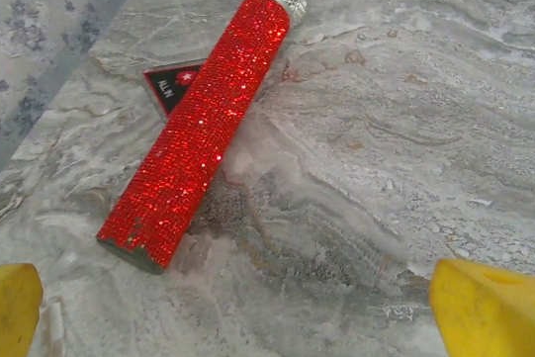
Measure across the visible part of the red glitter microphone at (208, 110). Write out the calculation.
Real size ≈ 3.5 cm
Edges: (184, 96), (237, 127)
Size in the image = √((237 − 184)² + (127 − 96)²) = 61 px
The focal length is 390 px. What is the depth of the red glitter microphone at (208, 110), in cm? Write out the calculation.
Depth = focal length × real size ÷ size in the image = 390 × 3.5 ÷ 61 = 22.4 cm
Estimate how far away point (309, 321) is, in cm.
17.2
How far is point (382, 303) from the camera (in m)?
0.169
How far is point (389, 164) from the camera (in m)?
0.210
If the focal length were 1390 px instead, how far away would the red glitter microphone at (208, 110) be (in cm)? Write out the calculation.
Depth = focal length × real size ÷ size in the image = 1390 × 3.5 ÷ 61 = 79.8 cm
